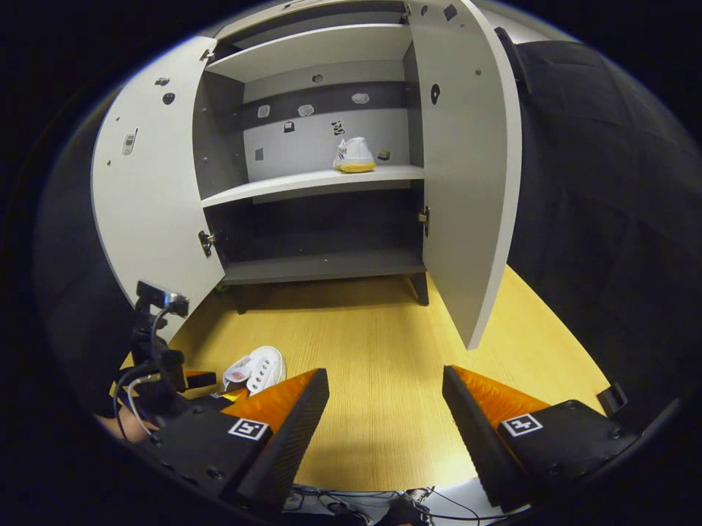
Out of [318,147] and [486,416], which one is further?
[318,147]

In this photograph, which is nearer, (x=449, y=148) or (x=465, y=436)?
(x=465, y=436)

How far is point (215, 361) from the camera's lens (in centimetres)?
40.8

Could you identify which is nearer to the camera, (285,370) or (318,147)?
(285,370)

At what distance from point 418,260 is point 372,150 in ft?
1.27

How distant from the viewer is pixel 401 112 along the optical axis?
0.52m

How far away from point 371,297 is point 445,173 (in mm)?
391

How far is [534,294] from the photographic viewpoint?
0.47 metres

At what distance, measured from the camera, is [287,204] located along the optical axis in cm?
72.2

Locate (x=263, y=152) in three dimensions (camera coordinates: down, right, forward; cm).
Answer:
(-38.4, -28.1, 60.9)

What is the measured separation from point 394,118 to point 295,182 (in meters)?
0.40

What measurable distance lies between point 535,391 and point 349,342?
375 millimetres

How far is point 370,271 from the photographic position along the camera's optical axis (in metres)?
0.46

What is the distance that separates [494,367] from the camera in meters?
0.32

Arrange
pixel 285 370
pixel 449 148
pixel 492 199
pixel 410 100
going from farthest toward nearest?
pixel 410 100
pixel 285 370
pixel 449 148
pixel 492 199

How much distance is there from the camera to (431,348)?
1.302 ft

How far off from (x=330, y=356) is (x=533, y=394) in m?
0.39

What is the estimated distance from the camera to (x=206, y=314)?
568 millimetres

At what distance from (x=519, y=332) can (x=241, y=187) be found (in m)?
0.76

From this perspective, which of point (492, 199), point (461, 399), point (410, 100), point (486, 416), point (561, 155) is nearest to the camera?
point (486, 416)

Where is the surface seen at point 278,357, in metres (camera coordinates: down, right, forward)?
(0.192, -0.136, 0.379)

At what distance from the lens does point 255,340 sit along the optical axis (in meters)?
0.47

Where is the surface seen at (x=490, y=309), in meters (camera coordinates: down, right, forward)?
(0.054, 0.141, 0.203)
